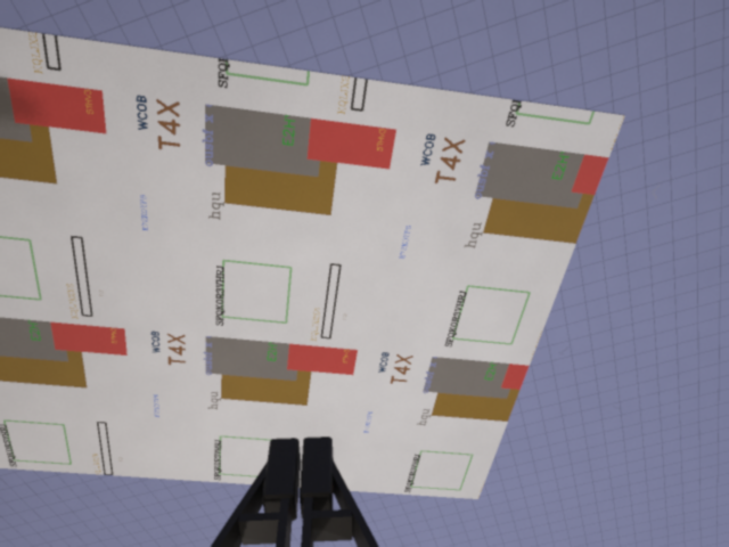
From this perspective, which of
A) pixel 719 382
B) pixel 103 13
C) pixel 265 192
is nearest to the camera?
pixel 103 13

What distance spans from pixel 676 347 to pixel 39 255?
0.893 ft

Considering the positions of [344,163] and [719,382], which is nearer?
[344,163]

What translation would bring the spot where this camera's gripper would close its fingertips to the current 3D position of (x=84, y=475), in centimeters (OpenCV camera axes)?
(-12.9, 6.7, 17.3)

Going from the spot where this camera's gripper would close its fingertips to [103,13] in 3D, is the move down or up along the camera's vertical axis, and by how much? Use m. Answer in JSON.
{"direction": "up", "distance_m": 0.116}

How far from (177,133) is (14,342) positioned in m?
0.12

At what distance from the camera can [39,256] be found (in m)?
0.22

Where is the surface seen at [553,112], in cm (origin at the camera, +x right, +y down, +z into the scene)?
(6.6, -5.6, 19.8)

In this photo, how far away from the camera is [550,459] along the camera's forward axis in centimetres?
29.3

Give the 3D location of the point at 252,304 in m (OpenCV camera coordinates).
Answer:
(-0.047, 0.013, 0.236)

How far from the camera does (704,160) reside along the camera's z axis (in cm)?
21.0

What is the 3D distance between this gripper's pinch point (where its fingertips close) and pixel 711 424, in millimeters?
254

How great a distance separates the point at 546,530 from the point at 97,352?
25.9 centimetres

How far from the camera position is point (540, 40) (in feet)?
0.61

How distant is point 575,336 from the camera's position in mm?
251

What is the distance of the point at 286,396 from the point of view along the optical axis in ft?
0.86

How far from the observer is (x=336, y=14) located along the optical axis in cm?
18.0

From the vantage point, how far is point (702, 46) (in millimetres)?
188

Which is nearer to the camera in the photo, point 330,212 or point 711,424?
point 330,212

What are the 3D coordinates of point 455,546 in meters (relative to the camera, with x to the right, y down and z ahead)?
(0.053, 0.158, 0.330)

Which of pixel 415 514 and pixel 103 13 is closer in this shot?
pixel 103 13

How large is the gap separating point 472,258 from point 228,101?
10.9cm

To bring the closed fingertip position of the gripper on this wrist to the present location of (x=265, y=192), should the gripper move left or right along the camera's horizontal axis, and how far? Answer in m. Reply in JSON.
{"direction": "left", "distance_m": 0.024}

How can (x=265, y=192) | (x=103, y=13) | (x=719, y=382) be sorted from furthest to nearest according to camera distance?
1. (x=719, y=382)
2. (x=265, y=192)
3. (x=103, y=13)

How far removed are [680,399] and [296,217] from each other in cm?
20.4

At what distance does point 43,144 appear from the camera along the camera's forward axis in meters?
0.20

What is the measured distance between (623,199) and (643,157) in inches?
0.67
